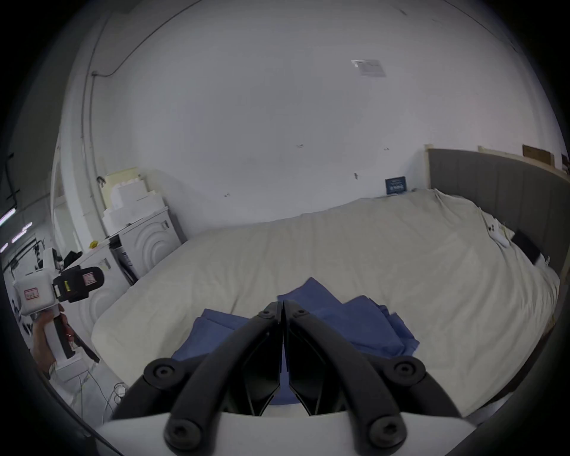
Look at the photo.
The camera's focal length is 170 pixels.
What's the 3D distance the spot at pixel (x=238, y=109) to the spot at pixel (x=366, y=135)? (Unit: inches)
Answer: 36.7 in
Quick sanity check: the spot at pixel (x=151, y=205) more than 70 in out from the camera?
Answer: no
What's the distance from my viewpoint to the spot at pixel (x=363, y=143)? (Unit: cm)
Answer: 100.2 cm
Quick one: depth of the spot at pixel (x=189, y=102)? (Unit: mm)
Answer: 999 mm
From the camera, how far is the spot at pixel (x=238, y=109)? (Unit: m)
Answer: 1.009 m
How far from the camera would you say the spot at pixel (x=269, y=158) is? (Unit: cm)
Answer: 113.6 cm
